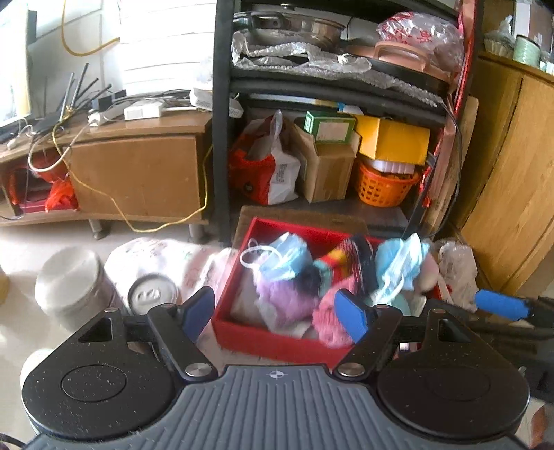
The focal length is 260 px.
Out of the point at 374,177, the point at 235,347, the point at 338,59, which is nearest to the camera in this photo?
the point at 235,347

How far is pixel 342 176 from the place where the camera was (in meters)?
0.721

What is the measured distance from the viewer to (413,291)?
287 millimetres

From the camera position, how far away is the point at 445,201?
0.636 m

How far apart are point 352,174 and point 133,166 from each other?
644 mm

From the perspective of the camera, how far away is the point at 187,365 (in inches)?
2.41

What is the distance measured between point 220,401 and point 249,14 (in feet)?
1.777

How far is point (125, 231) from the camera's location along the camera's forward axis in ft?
2.541

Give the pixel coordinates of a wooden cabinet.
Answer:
[512,190]

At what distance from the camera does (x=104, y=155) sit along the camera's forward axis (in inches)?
20.98

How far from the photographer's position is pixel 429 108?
1.527 feet

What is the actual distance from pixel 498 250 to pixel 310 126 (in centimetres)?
65.9

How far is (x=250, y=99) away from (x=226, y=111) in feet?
1.288

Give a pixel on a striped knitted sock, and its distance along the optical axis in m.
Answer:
[350,256], 0.278 m

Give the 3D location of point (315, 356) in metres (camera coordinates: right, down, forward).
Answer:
(0.043, 0.137, 0.262)

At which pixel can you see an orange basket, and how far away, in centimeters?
(384, 187), 71.3 centimeters

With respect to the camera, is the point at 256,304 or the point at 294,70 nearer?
the point at 256,304

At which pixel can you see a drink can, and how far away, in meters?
(152, 298), 0.217 meters

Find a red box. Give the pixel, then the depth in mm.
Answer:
(263, 341), 259 mm

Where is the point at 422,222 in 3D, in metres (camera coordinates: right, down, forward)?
(0.453, -0.033, 0.711)

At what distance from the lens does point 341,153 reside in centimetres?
67.8

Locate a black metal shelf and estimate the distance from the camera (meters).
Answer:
[222,121], 0.502 meters

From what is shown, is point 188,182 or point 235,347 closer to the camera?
point 235,347
